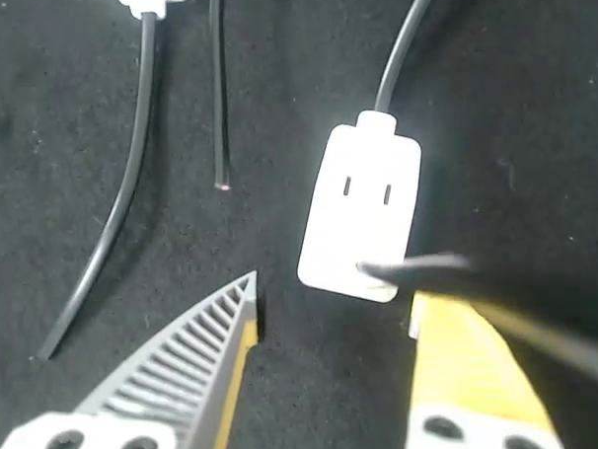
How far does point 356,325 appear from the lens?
0.148m

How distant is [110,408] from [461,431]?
6.0cm

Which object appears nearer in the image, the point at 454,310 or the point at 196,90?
the point at 454,310

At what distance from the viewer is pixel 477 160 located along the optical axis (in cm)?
14.8

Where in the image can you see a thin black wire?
[414,269]

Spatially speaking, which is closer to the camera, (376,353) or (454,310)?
(454,310)

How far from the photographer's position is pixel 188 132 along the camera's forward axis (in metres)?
0.157

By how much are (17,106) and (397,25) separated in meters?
0.140

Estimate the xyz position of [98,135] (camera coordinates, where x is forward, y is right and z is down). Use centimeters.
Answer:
(16.0, -7.2, -3.2)

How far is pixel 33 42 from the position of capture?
0.540 feet

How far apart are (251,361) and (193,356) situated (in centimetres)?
5.8

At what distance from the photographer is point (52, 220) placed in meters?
0.159

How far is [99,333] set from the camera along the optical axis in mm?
154

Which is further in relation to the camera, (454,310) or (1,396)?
(1,396)

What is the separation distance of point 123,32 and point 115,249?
79 millimetres

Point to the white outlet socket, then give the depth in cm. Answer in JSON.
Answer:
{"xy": [360, 207], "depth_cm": 12.6}

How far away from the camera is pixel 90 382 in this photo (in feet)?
0.504

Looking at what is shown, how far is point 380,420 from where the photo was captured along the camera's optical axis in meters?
0.145

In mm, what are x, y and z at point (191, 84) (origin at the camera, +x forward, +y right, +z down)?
(158, -38, -50)
